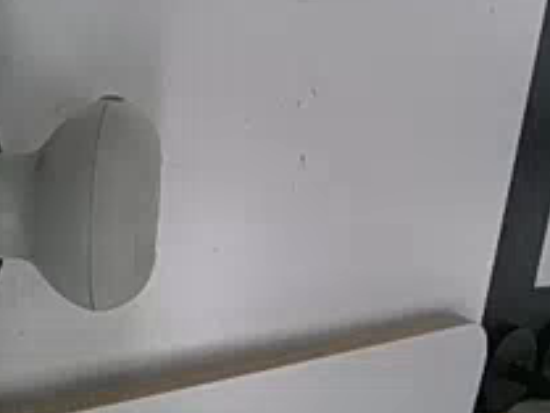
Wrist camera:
Please tell me the depth of the spot at <543, 243> as seen from the camera. Give it in centimeters. Tell me briefly. About 220.0cm from the camera.
How far away from the viewer does the spot at <269, 85> sit (centimeters)? Tell me briefly. Roughly 29.4cm from the viewpoint.
Work out how far the spot at <422, 248> is from the camera's viewpoint. Give it in centimeters. Answer in a sentence. The spot at <422, 248> sits about 40.7cm away.
